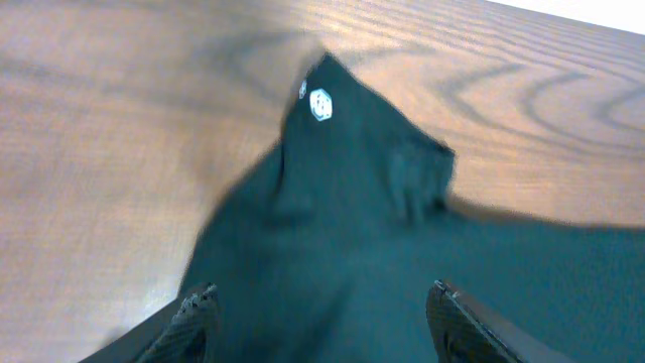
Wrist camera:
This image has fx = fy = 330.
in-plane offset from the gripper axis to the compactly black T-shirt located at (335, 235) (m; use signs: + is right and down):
(0.009, 0.076)
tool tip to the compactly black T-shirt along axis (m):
0.138
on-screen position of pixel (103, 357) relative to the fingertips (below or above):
below
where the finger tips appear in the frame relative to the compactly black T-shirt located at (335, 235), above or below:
below
